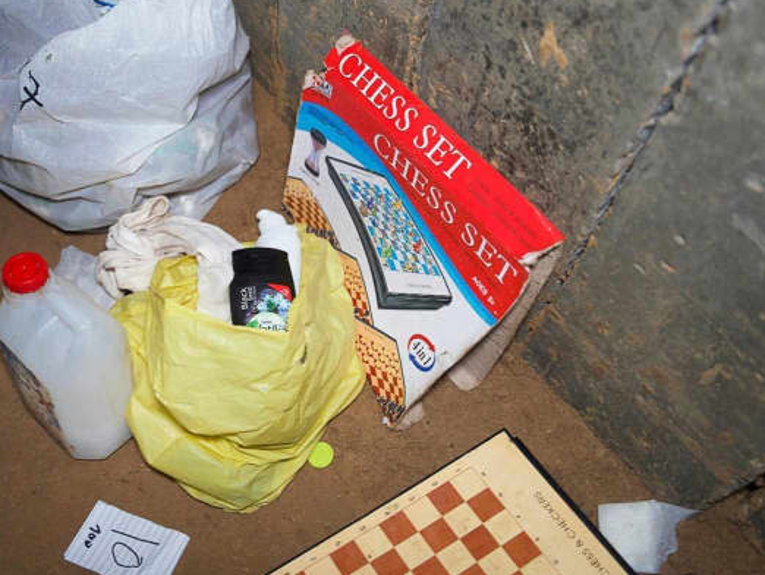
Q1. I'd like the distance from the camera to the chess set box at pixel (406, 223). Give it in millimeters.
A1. 1078 mm.

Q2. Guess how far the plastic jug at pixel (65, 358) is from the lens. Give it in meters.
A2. 1.032 m.

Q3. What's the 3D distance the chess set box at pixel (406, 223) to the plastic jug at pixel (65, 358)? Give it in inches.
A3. 14.4 in.

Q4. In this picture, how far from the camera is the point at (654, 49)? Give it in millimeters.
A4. 804 mm.

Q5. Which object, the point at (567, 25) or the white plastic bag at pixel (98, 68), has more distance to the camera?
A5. The white plastic bag at pixel (98, 68).

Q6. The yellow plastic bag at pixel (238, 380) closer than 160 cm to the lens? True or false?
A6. True.

